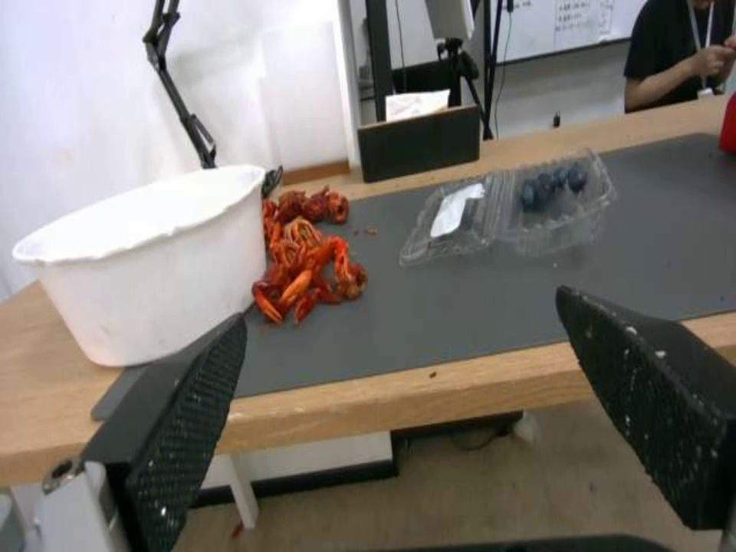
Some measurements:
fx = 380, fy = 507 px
hey which is further back, the spot at x=510, y=39 or the spot at x=626, y=461

The spot at x=510, y=39.

Checking: how far is the spot at x=715, y=386 from my camera right now in inches? No need to be exact. Spell it out.

Three inches.

Which sits further from the lens, the spot at x=616, y=446 or the spot at x=245, y=289?

The spot at x=616, y=446.

How much more distant from the viewpoint is the spot at x=571, y=267 than the spot at x=115, y=517 in inches? No need to be exact. Spell it out.

Eleven inches.

